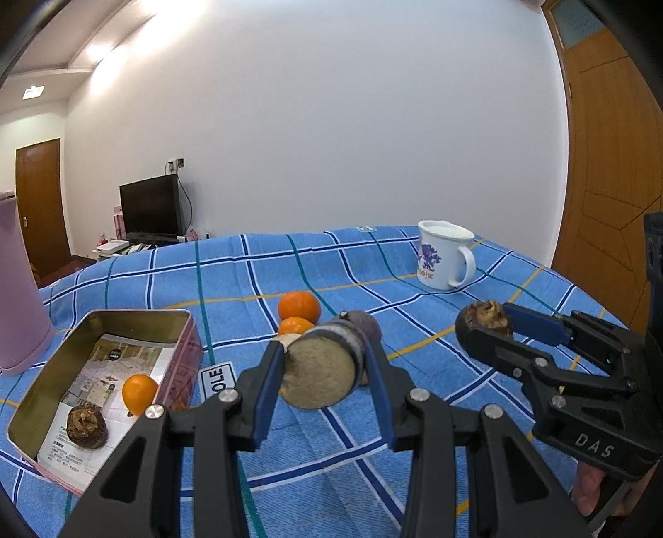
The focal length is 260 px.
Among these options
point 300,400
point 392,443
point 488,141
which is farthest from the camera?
point 488,141

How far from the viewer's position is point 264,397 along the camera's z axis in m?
0.078

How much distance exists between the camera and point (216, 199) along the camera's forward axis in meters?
1.486

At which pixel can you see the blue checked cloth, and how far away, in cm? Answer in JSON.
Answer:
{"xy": [315, 455], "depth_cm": 14.4}

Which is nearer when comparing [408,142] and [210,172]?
[408,142]

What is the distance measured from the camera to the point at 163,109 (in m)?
1.286

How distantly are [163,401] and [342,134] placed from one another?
4.429 feet

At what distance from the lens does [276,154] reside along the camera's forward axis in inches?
50.51

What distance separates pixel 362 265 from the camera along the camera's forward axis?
1.383 feet

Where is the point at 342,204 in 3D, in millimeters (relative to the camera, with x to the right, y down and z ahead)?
(97, -423, 1315)

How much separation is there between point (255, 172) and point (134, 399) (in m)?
1.455

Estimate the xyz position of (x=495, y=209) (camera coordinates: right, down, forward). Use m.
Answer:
(0.909, -0.393, 1.086)

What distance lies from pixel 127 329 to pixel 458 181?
4.555ft

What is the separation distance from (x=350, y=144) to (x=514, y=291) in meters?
1.123

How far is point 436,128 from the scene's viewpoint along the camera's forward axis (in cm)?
101.3

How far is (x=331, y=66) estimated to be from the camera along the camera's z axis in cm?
99.4

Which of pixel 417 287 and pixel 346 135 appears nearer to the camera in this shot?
pixel 417 287

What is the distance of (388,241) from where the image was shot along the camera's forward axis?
46.0cm

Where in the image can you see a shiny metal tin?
(182,331)
